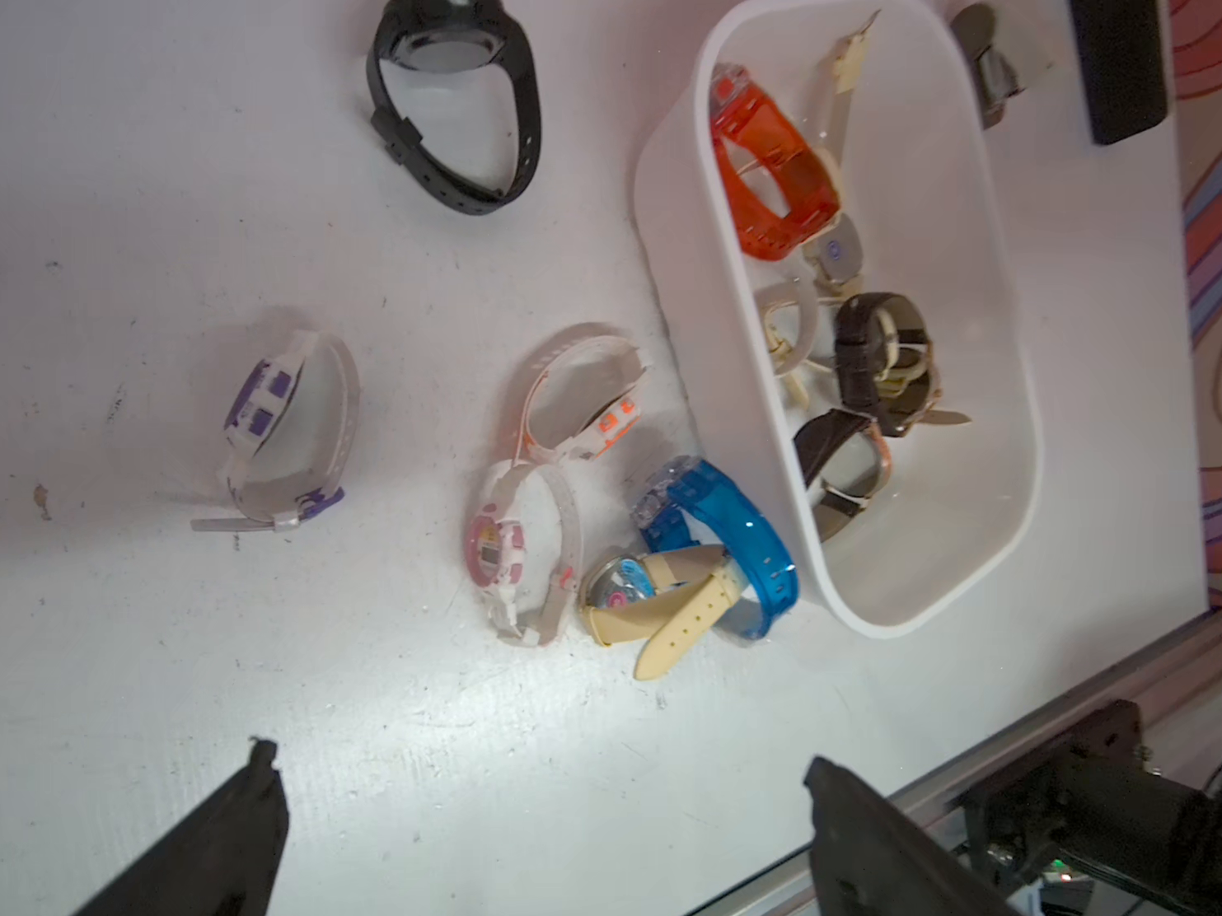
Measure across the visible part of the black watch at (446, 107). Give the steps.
Real size ≈ 6.5 cm
Endpoints: (375, 107), (539, 107)
Size in pixels = 539 − 375 = 164 px
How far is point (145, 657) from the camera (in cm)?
18.8
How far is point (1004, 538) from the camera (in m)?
0.278
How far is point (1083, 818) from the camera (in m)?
0.347
